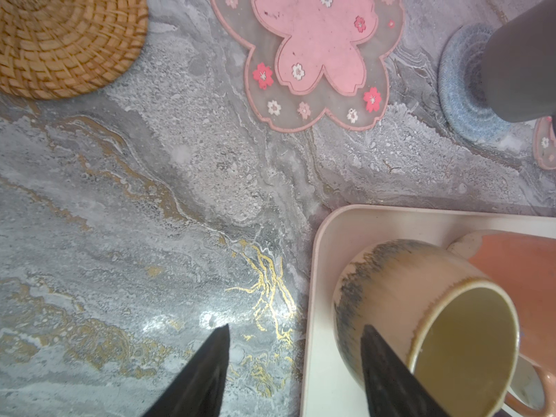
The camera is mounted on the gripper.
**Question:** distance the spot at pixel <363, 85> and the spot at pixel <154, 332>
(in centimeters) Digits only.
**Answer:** 23.4

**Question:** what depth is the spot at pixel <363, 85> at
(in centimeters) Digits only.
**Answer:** 18.6

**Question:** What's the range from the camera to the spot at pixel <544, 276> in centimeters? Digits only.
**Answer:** 14.3

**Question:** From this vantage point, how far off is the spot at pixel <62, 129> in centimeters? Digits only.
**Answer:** 14.6

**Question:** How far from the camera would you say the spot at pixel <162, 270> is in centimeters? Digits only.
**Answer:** 16.7

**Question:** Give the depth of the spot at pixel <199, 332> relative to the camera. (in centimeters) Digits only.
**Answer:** 17.6

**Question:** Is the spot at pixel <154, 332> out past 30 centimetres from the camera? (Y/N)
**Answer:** N

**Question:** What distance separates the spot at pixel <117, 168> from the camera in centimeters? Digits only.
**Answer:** 15.5

